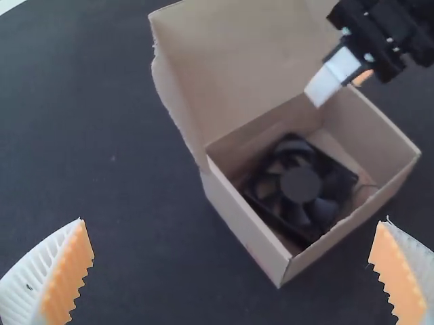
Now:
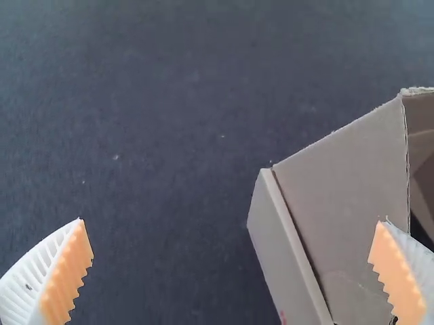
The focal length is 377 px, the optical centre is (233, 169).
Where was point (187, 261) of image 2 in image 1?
[173, 216]
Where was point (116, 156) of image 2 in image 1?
[113, 157]
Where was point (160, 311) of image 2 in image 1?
[160, 254]
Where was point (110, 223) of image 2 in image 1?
[116, 202]
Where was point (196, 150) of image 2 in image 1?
[167, 142]
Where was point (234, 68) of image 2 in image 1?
hidden
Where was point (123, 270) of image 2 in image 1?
[130, 232]
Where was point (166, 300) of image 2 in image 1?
[163, 246]
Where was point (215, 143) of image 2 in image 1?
[180, 134]
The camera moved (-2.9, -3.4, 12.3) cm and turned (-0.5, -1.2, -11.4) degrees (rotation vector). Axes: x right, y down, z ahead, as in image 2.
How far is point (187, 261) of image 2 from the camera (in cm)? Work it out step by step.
In image 1: (173, 216)
Lens distortion: small
Without the rotation = (173, 216) rotated by (0.5, 1.2, 11.4) degrees = (173, 201)
Parallax in y = 201 - 261 = -60 px
Pixels from centre = 201 - 169 = 32 px
Depth = (focal length × move down - pixels from centre × move ahead) / parallax = (377 × (-3.4) - 32 × 12.3) / (-60) = (-1281.8 - 393.6) / (-60) = -1675.4 / (-60) = 27.9 cm
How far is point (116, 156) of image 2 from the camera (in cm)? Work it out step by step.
In image 1: (113, 157)
Lens distortion: too large to triangulate
Depth by eye ≈ 31.1 cm
